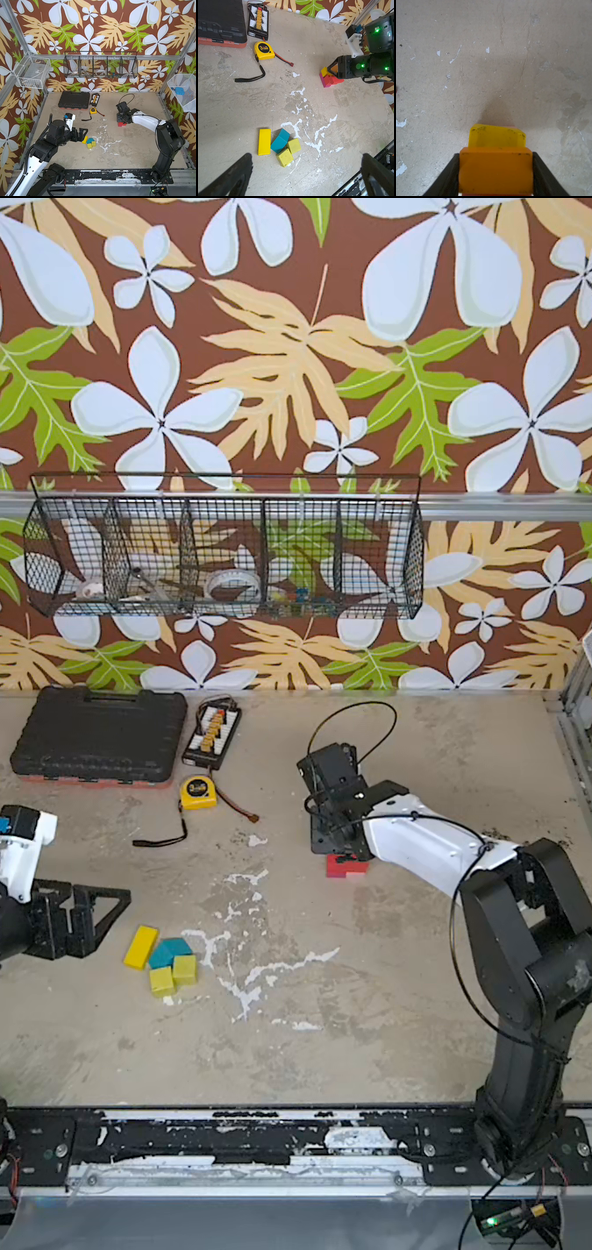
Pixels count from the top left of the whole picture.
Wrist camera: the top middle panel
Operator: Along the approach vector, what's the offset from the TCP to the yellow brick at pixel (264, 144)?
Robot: Approx. 14.0 cm
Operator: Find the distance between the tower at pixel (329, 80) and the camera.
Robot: Approx. 42.8 cm
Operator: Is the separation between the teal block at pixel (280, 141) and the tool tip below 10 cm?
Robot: No
